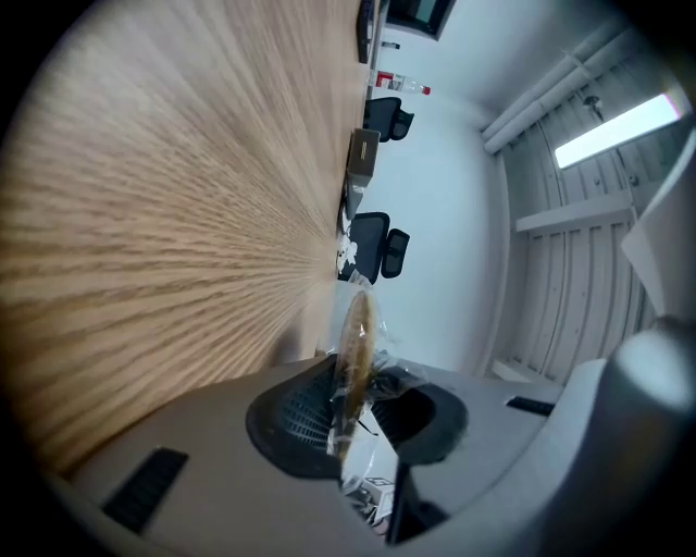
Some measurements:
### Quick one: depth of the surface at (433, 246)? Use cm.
158.0 cm from the camera.

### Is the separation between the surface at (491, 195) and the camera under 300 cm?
Yes

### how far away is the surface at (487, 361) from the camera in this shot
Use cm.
The surface at (487, 361) sits about 152.3 cm away.

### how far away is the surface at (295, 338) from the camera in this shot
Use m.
The surface at (295, 338) sits about 0.157 m away.

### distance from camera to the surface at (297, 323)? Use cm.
I'd say 16.1 cm.

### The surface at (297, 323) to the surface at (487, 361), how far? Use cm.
They're about 241.0 cm apart.

